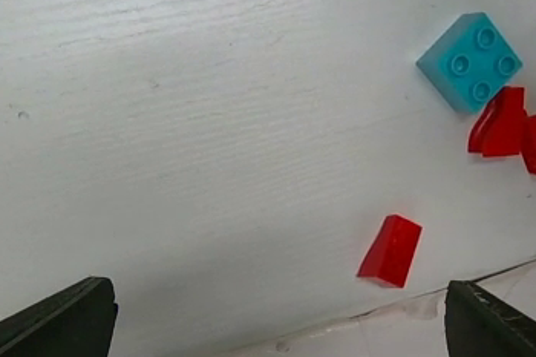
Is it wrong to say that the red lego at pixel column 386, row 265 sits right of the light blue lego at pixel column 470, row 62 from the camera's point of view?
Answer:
Yes
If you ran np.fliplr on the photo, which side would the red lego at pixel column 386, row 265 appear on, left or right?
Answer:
Left
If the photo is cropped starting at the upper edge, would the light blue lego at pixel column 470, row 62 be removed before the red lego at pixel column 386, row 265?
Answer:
Yes
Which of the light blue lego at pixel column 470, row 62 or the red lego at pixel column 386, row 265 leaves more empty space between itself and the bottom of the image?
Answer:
The light blue lego
